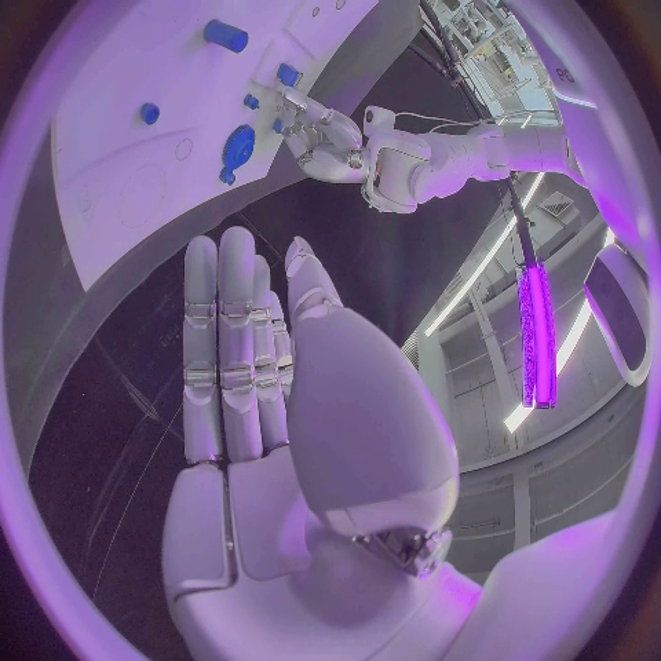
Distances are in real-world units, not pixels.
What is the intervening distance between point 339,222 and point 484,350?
2.66m

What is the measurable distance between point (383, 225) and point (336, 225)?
0.925ft

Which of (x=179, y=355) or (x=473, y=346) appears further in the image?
(x=473, y=346)

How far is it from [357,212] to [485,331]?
2356 mm

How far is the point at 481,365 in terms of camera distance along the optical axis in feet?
7.05

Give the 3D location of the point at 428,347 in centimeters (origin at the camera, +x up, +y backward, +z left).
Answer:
(-19.0, -222.3, -139.2)

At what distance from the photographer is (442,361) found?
242.8cm

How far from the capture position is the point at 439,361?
2.35 meters

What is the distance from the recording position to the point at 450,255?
3.495ft

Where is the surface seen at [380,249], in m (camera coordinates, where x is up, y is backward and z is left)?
(0.399, -1.084, -0.354)

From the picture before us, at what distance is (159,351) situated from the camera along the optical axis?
0.53 meters

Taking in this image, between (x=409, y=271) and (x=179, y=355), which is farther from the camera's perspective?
(x=409, y=271)

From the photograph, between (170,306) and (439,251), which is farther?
(439,251)

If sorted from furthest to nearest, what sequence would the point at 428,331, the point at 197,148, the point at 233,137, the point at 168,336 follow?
the point at 428,331
the point at 168,336
the point at 233,137
the point at 197,148

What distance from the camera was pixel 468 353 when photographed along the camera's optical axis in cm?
231.6

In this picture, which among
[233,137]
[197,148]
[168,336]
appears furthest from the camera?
[168,336]

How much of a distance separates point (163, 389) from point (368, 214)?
1.20 metres

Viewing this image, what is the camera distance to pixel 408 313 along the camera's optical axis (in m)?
1.29

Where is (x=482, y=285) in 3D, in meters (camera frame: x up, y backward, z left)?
(0.546, -2.215, -2.453)

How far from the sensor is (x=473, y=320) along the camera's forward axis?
224.9 centimetres

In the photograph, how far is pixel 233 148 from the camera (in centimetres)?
19.1

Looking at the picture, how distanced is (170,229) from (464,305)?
10.570 ft

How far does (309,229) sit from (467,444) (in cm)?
276.6
